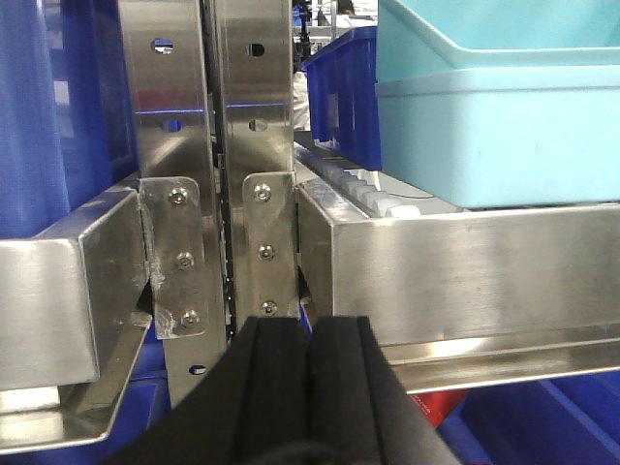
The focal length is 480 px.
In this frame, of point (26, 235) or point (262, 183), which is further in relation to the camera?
point (262, 183)

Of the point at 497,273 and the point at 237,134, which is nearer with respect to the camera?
the point at 497,273

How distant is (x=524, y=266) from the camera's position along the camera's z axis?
0.880ft

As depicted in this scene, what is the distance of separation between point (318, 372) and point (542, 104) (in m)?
0.32

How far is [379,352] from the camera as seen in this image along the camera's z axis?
97 mm

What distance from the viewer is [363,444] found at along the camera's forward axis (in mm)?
70

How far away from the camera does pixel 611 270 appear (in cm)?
27.7

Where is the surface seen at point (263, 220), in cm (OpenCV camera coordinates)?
(-2.6, 0.6, 35.6)

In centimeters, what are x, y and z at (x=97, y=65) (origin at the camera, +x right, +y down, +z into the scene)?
(-15.2, -11.1, 36.5)

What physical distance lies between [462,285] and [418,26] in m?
0.23

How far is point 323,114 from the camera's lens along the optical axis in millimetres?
822

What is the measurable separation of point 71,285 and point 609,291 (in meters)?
0.29

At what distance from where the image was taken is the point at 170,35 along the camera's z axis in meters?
0.30

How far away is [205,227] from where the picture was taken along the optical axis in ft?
1.14

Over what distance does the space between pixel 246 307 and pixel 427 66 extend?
0.804 feet

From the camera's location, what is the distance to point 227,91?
0.32 metres

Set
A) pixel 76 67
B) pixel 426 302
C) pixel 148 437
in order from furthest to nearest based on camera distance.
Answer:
pixel 76 67
pixel 426 302
pixel 148 437

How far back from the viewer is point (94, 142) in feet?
1.15

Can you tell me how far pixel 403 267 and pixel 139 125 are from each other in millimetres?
191

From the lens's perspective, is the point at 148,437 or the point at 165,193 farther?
the point at 165,193

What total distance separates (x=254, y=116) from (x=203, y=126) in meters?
0.04

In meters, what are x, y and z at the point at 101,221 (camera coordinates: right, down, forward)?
(-0.102, 0.005, 0.250)

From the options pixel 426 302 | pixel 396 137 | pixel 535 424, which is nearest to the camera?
pixel 426 302
